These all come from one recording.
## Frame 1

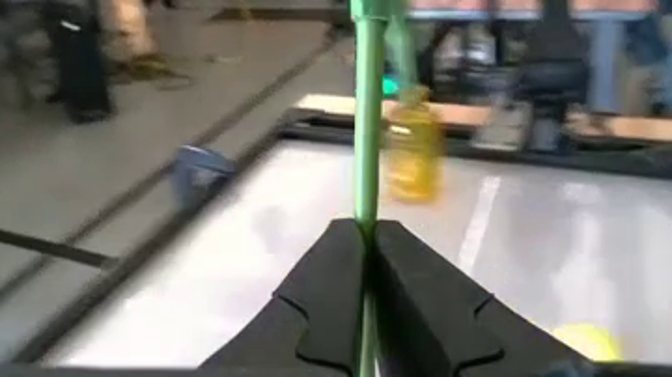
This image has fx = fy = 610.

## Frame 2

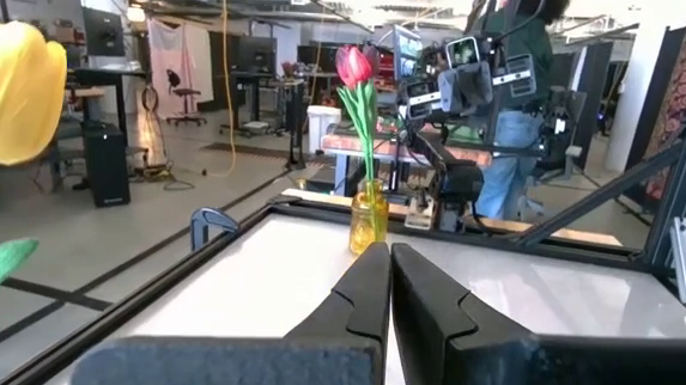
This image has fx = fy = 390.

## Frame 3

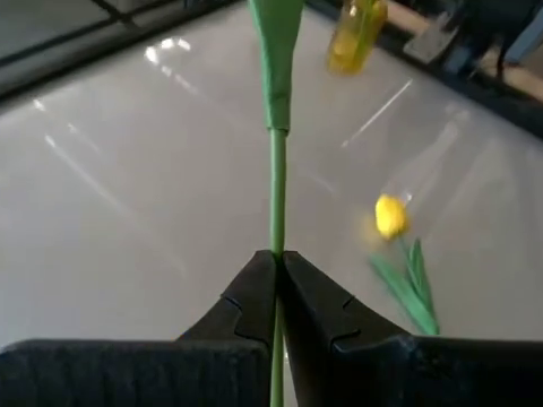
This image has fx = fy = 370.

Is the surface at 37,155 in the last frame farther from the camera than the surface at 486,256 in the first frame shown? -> No.
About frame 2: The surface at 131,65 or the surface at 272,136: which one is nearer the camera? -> The surface at 131,65.
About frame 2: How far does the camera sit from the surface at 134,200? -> 127.5 inches.
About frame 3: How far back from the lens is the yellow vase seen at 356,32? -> 21.1 inches.
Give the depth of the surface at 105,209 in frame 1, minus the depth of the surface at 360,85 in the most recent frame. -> 75.9 inches.
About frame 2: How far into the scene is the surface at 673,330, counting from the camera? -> 19.5 inches.
